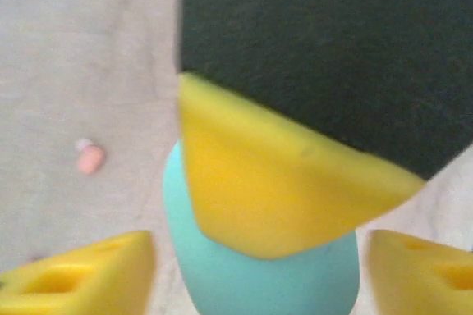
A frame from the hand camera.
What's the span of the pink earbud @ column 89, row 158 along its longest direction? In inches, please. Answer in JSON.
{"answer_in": 1.0}

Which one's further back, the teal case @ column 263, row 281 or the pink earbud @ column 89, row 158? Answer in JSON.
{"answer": "pink earbud"}

